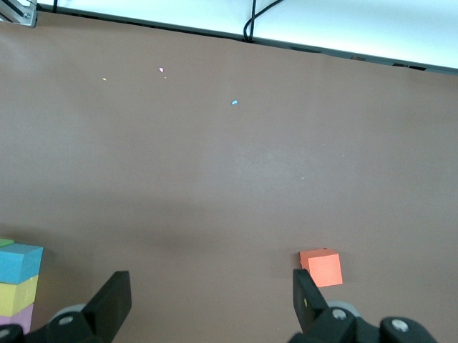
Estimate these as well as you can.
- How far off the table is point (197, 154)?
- approximately 0.0 centimeters
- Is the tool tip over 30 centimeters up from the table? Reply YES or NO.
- YES
